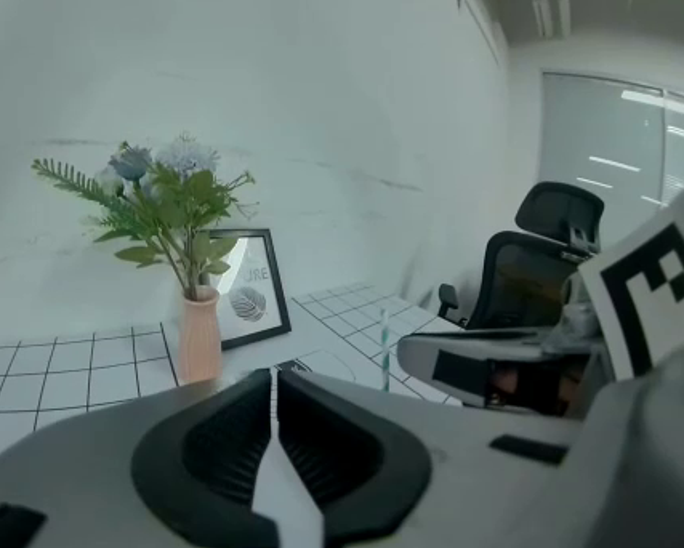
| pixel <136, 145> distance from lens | 24 centimeters |
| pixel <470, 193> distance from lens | 138 centimeters |
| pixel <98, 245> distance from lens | 25 centimeters |
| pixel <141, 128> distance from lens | 24 centimeters |
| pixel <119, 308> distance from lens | 30 centimeters |
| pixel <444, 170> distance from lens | 102 centimeters |
